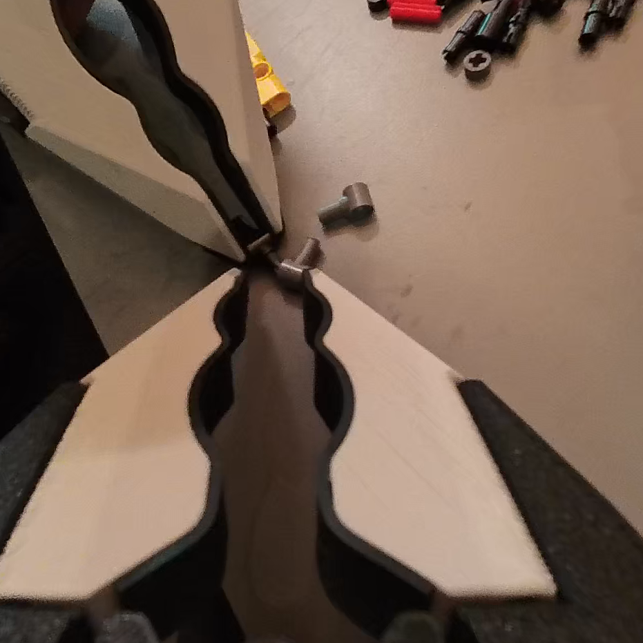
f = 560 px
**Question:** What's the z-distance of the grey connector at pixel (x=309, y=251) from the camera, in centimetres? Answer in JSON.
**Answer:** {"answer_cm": 16.0}

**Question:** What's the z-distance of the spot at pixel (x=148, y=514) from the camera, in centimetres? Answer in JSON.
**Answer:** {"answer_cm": 7.1}

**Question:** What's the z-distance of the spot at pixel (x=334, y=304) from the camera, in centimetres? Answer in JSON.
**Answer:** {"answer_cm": 11.9}

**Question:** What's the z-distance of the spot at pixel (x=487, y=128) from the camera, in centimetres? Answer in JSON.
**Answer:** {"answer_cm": 16.3}

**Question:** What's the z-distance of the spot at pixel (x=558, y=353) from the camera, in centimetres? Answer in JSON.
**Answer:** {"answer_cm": 13.8}

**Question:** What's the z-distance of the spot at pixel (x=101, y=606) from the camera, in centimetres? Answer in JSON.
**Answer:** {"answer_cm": 6.1}

